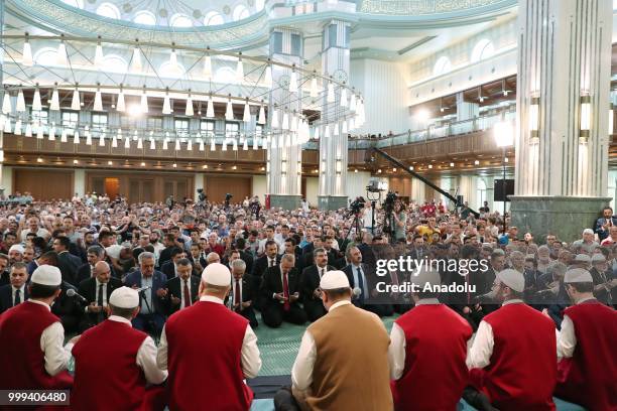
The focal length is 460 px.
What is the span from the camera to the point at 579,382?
3445 mm

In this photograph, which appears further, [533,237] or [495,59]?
[495,59]

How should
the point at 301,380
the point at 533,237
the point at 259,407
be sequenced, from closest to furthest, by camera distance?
the point at 301,380 < the point at 259,407 < the point at 533,237

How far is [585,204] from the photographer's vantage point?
998 centimetres

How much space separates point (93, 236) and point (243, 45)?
21828 millimetres

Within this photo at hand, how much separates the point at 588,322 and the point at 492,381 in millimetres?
839

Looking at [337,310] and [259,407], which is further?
[259,407]

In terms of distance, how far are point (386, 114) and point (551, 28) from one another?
19341 millimetres

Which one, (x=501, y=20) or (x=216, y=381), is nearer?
(x=216, y=381)

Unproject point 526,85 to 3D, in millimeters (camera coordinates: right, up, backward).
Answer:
(5003, 2761, -10656)

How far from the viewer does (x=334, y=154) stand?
21719 mm

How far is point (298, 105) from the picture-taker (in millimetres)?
20594

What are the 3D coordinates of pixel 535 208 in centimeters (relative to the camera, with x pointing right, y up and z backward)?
(505, -6, -1034)

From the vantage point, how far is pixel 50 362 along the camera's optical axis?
9.92 feet

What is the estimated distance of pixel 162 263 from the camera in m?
7.29

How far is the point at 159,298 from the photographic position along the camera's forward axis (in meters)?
5.79

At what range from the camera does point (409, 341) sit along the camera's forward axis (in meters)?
3.01

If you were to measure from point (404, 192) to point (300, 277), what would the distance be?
23.7 metres

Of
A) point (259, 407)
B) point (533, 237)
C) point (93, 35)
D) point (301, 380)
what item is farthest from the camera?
point (93, 35)

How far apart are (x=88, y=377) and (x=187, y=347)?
1.97 ft

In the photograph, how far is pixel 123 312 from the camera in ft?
9.64

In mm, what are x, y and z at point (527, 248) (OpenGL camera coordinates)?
(3672, -717, -7785)

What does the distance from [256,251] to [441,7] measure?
18.8 m
